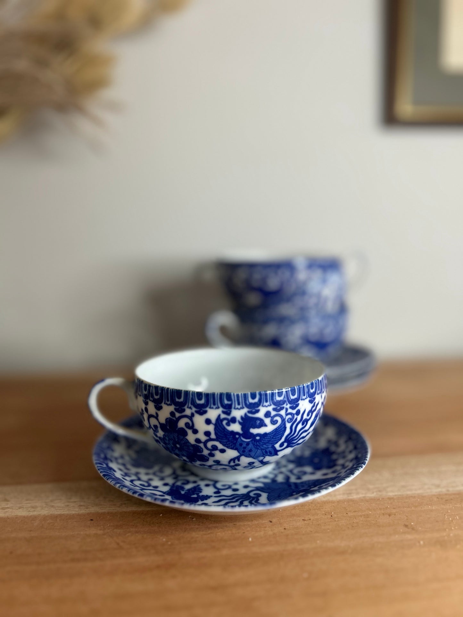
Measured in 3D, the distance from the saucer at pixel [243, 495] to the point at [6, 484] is 12.7 centimeters.
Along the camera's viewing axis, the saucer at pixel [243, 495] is 35.8 centimeters out.
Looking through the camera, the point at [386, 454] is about 41.4 centimeters away.
